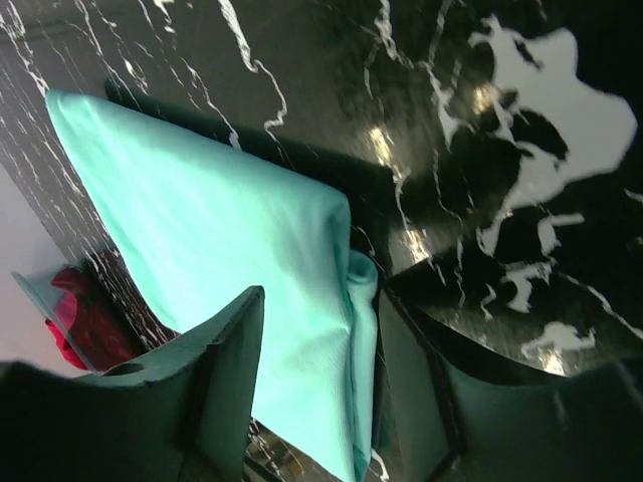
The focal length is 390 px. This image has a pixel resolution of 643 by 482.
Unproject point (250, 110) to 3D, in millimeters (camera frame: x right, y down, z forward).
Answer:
(-29, -52, 151)

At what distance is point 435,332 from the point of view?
0.322 feet

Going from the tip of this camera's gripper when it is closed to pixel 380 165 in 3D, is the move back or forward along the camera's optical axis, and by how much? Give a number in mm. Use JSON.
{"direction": "back", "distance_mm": 27}

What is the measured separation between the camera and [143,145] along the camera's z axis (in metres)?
0.189

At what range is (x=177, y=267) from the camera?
246 mm

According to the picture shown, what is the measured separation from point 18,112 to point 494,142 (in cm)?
48.5

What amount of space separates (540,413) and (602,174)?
0.061 meters

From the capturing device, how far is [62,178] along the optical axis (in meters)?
0.420

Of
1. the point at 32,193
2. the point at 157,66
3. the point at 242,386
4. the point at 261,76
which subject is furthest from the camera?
the point at 32,193

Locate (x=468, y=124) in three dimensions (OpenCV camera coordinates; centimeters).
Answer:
(3.5, -3.0, 9.7)

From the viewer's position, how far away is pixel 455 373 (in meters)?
0.071

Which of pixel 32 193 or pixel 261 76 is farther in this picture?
pixel 32 193

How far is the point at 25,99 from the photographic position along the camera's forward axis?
1.178 ft

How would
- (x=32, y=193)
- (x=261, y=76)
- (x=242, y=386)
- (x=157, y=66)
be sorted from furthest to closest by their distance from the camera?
(x=32, y=193), (x=157, y=66), (x=261, y=76), (x=242, y=386)

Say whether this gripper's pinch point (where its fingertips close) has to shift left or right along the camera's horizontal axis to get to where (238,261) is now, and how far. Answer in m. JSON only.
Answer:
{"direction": "left", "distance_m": 0.039}

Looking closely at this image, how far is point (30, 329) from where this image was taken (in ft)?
2.429

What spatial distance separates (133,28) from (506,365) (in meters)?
0.200

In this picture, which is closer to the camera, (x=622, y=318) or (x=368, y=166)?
(x=622, y=318)

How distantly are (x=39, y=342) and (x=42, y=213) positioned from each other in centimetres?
27.9

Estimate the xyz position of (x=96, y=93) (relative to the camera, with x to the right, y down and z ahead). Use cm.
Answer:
(-14.2, -9.4, 24.1)

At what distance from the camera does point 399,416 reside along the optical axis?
114 millimetres

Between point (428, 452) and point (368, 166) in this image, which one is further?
point (368, 166)

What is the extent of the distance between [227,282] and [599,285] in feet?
0.528

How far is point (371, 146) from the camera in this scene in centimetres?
12.1

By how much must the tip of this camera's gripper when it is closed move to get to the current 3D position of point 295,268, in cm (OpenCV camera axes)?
(-1.0, -1.0, 0.6)

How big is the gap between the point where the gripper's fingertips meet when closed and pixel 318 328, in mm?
24

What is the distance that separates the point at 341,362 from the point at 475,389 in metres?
0.114
